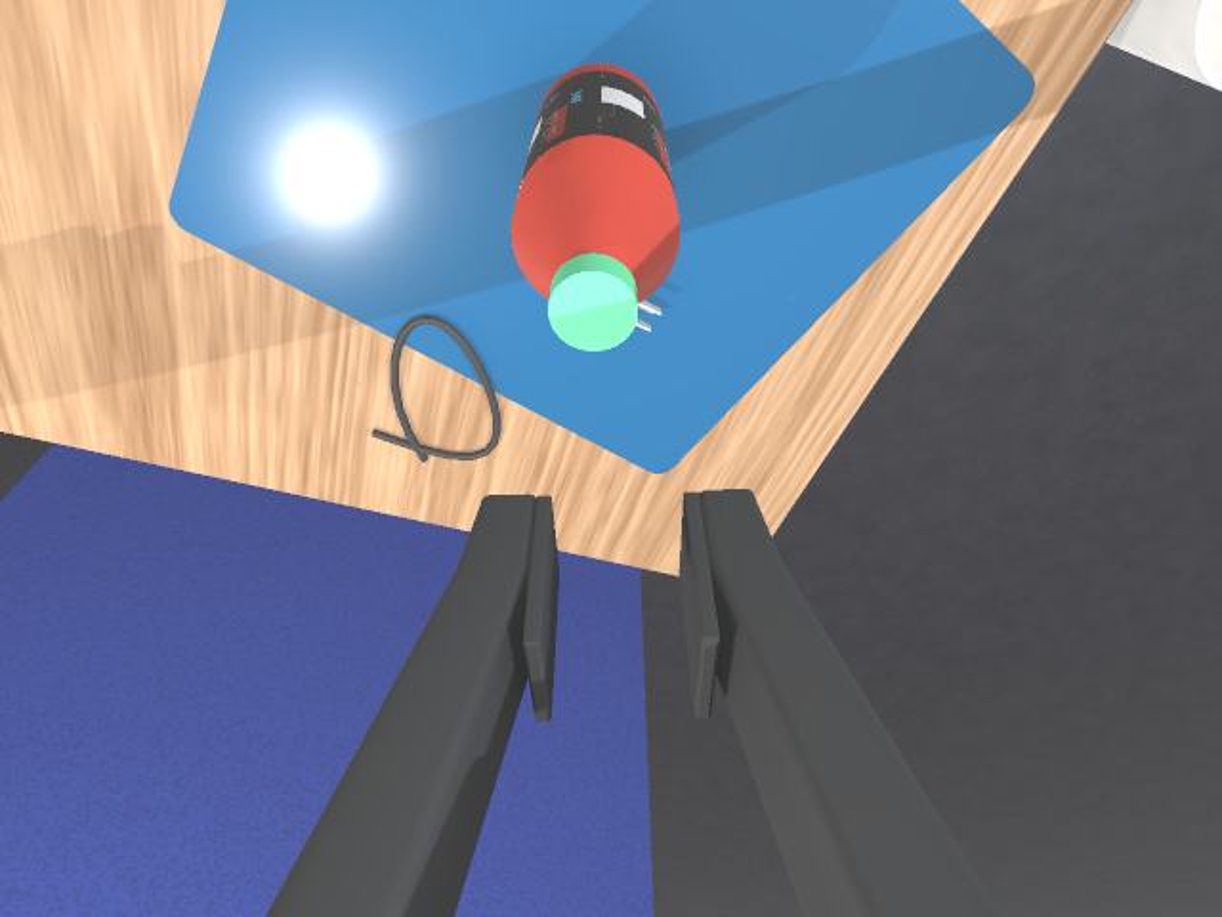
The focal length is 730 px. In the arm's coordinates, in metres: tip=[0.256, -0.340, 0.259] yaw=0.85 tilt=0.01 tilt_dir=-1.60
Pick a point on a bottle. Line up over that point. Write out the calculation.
Bottle: pixel (596, 205)
Where the gripper would land: (614, 175)
Gap right in the image ≈ -0.006 m
Gap up in the image ≈ -0.005 m
Image right, in the arm's axes = (cos(yaw), sin(yaw)) = (cos(0.85), sin(0.85)) = (0.660, 0.751)
Image up, in the arm's axes = (-sin(yaw), cos(yaw)) = (-0.751, 0.660)
Move = gap right × image right + gap up × image up = -0.006 × (0.660, 0.751) + (-0.005) × (-0.751, 0.660) = (0.000, -0.008) m
New position = tip + move = (0.256, -0.340) + (0.000, -0.008) = (0.256, -0.348) m
Length of the move = √(0.000² + (-0.008)²) = 0.008 m
Lined up to begin with (within 0.02 m)? 0.008 < 0.02, so yes
